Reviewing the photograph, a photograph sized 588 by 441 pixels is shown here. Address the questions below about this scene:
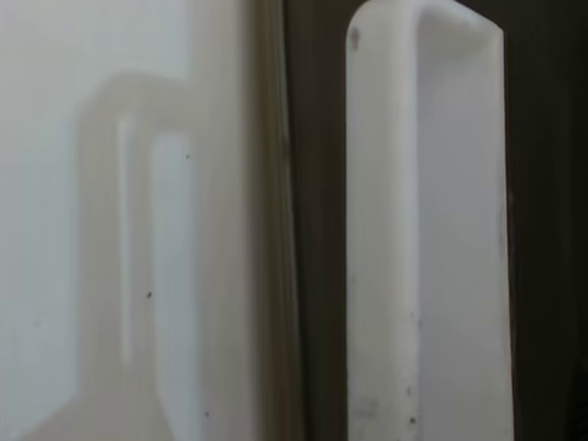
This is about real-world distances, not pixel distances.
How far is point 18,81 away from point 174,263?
0.049 meters

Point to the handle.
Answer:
[429, 275]

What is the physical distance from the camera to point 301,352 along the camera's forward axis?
0.198m

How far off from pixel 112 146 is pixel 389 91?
0.060 meters

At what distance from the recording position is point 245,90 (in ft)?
0.654

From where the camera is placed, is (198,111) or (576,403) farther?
(198,111)

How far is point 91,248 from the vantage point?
0.528ft

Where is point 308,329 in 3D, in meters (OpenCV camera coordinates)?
(0.003, 0.026, 0.200)

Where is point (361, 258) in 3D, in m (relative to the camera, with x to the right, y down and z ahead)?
(0.011, 0.006, 0.139)

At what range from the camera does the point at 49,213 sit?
155mm

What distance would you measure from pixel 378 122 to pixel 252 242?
62mm

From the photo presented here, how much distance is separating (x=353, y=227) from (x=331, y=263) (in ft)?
0.211

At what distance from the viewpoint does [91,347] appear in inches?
6.21

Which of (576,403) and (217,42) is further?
(217,42)

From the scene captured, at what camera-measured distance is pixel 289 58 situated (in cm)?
20.9

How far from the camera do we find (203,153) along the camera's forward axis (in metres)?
0.186

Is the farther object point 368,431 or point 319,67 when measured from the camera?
point 319,67

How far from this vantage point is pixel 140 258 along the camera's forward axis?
169 millimetres
